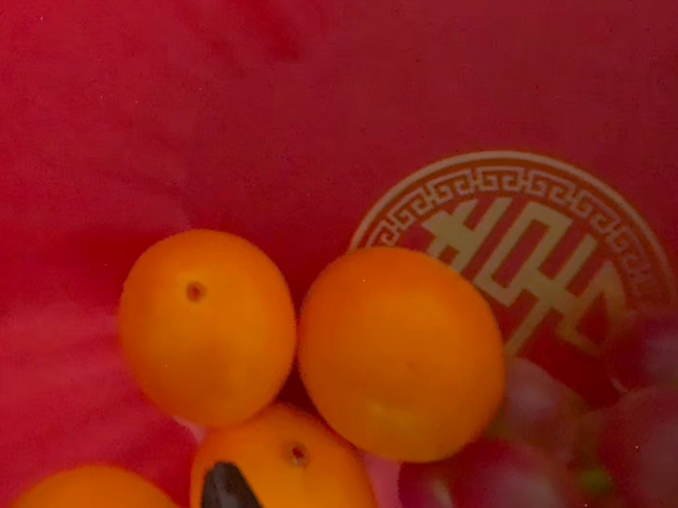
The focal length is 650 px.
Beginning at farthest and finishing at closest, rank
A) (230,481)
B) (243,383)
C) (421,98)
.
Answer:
(421,98) > (243,383) > (230,481)

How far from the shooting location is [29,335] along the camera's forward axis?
4.60 inches

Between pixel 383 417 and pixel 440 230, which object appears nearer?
pixel 383 417

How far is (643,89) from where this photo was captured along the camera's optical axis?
142mm

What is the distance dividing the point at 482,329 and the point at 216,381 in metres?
0.043

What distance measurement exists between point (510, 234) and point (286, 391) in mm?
51

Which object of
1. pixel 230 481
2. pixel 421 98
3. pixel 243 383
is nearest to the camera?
pixel 230 481

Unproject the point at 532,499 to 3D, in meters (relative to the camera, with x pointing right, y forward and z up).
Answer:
(0.026, 0.121, -0.033)

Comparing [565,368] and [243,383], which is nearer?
[243,383]

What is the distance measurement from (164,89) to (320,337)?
0.050m

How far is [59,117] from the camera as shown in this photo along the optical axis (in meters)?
0.107

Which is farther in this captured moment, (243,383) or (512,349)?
(512,349)

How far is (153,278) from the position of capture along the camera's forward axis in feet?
0.373

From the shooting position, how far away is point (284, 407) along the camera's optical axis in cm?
13.0

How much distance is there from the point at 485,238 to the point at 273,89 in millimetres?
48

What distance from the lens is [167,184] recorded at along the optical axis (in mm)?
130

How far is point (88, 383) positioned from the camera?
0.129 meters

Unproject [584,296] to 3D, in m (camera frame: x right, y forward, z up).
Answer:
(0.042, 0.147, -0.006)

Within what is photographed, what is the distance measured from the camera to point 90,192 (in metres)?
0.118

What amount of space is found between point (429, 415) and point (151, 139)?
0.065m

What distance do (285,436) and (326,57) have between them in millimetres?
67

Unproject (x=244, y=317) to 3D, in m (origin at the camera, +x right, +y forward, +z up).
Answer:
(-0.016, 0.114, -0.010)

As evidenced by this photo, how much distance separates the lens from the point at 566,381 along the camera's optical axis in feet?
0.490
